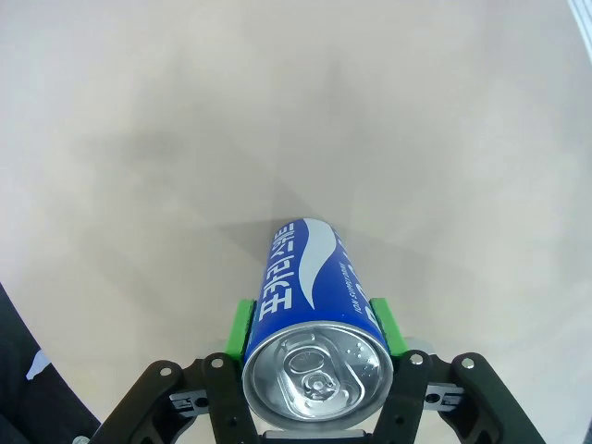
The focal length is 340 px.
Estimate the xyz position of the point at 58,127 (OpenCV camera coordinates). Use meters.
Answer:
(-0.175, -0.074, 0.197)

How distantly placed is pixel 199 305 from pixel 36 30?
0.854 ft

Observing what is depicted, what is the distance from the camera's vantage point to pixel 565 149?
20.7 centimetres

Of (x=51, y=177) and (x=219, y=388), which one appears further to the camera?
(x=51, y=177)

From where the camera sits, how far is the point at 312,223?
20.2 centimetres

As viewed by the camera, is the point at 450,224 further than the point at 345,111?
Yes

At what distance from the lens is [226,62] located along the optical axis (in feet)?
0.625

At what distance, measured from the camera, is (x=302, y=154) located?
8.18 inches

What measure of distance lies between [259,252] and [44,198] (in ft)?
0.582

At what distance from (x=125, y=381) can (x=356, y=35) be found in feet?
1.104

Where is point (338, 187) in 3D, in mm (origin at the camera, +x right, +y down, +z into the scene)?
(28, -26, 214)

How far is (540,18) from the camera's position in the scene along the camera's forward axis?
0.582ft

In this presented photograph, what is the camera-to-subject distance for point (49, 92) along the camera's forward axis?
0.189 meters

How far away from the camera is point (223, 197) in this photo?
0.214 metres

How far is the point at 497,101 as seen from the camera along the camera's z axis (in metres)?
0.198

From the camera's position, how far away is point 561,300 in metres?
0.246

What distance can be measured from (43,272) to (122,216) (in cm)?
10.4

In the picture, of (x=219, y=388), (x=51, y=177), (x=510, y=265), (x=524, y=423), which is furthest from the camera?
(x=510, y=265)

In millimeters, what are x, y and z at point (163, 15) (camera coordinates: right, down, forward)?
(-88, -141, 180)

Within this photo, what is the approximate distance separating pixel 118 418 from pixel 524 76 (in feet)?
0.986

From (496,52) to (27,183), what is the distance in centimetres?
37.2

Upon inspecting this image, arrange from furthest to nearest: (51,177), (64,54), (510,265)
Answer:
(510,265) → (51,177) → (64,54)

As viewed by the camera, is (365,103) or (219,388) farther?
(365,103)
